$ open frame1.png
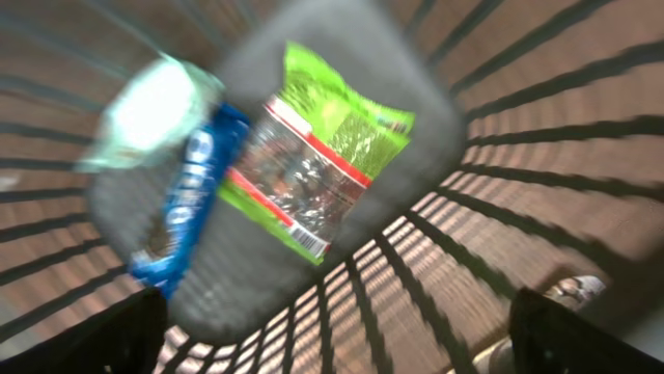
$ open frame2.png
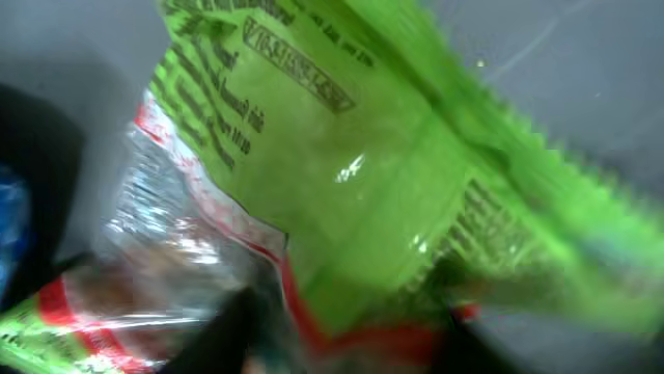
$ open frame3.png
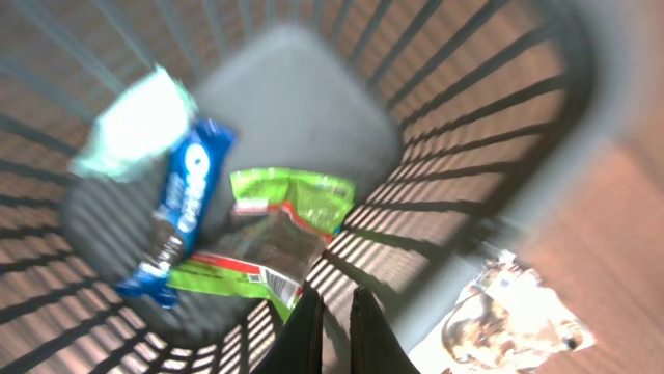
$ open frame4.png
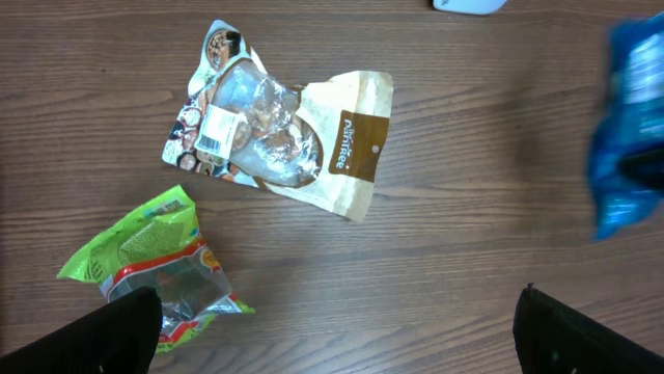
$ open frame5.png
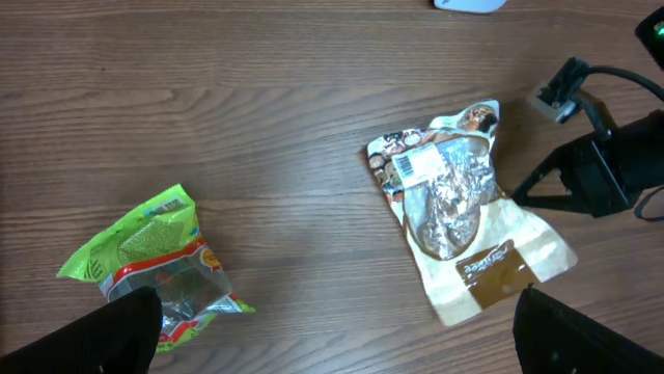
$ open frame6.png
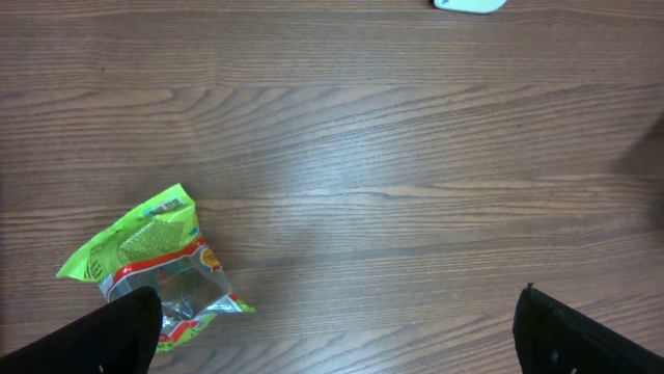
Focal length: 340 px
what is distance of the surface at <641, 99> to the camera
Approx. 0.458 m.
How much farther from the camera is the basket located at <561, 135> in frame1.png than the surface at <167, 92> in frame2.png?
0.117 m.
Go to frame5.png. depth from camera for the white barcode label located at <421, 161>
Approx. 0.371 m.
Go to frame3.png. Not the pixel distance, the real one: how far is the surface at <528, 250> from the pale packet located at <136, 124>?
Approx. 0.514 m.
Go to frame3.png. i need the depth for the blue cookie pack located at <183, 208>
Approx. 0.340 m.
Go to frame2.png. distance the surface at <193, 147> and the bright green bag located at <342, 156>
Approx. 0.039 m.
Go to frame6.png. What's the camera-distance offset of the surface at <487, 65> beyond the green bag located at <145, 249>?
Approx. 0.116 m.
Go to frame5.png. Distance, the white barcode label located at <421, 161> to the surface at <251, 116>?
Approx. 0.196 m.
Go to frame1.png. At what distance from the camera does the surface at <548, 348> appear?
Approx. 0.075 m.
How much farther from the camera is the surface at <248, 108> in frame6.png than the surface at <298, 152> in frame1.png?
0.071 m.
